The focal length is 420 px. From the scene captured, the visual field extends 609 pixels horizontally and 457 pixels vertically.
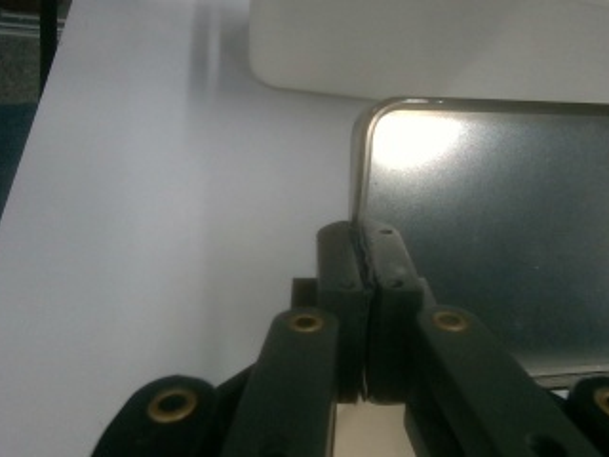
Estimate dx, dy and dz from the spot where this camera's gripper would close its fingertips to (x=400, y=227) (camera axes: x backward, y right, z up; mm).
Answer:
(-6, 15, 7)

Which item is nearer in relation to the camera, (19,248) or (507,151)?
(507,151)

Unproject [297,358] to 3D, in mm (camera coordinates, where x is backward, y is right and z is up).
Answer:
(-61, -1, -19)

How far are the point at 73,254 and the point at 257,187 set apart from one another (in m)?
0.093

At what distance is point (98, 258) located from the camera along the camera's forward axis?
189 millimetres

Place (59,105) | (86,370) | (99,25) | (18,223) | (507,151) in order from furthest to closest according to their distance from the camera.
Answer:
(99,25) → (59,105) → (18,223) → (86,370) → (507,151)

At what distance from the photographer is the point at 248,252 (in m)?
0.205

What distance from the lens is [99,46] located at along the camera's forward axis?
0.257 meters

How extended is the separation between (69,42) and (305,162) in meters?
0.162

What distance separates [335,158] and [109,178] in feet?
0.405

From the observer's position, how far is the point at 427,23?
0.739 ft

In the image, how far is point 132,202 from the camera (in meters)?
0.207

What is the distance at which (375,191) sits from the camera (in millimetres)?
114

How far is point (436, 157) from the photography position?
0.114 m

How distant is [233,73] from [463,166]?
0.194 metres

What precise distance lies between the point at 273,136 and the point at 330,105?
4.9 cm

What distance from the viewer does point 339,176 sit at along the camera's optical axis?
0.787ft

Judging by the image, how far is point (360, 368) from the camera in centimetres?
8.0

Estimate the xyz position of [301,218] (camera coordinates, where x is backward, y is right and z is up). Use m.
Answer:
(-0.221, -0.001, 0.006)

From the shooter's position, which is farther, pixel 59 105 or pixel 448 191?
pixel 59 105

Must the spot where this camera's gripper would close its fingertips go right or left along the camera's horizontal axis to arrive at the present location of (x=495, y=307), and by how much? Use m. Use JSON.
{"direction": "right", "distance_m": 0.048}

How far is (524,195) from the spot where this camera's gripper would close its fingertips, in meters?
0.056

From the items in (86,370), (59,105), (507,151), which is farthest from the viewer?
(59,105)

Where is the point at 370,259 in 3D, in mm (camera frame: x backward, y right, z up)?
(-88, 14, -7)

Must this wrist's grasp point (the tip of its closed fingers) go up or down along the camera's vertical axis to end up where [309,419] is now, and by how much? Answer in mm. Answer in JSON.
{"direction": "down", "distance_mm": 17}

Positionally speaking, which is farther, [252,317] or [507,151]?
[252,317]

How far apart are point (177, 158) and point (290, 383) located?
0.190m
